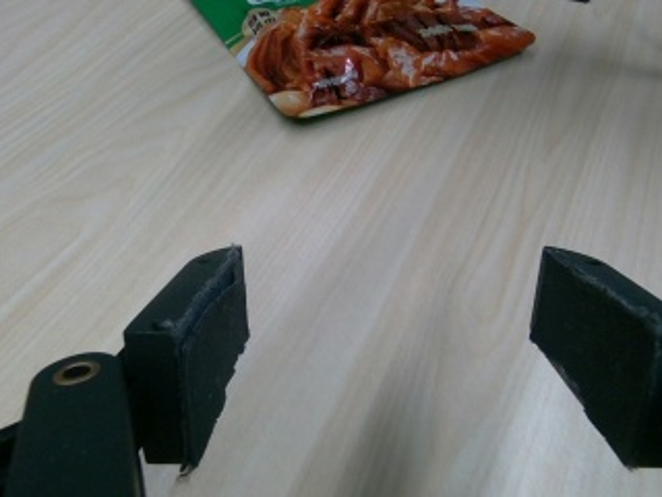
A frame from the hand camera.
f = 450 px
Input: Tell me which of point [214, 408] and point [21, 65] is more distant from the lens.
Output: point [21, 65]
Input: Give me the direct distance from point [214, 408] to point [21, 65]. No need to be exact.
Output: 264 millimeters
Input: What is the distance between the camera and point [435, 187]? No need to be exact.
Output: 199 millimeters
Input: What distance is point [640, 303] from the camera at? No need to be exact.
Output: 73 millimeters
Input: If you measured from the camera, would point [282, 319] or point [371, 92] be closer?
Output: point [282, 319]
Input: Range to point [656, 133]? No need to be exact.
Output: 218 millimeters
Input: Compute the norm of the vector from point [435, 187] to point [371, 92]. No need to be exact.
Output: 66 millimeters
